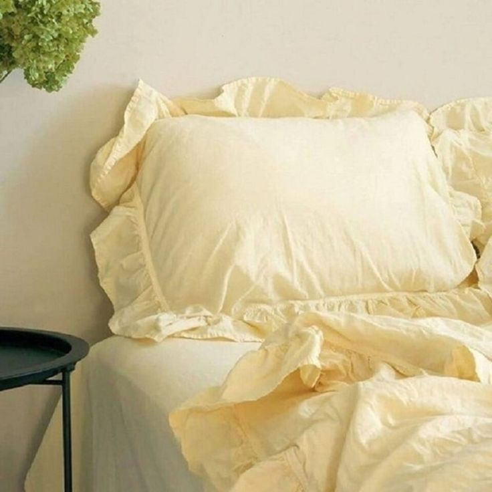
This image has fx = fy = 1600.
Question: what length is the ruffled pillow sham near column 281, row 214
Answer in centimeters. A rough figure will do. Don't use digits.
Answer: Seventy-two centimetres

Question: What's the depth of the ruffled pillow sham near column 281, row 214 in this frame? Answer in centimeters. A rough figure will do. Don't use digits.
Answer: Two hundred ninety-three centimetres

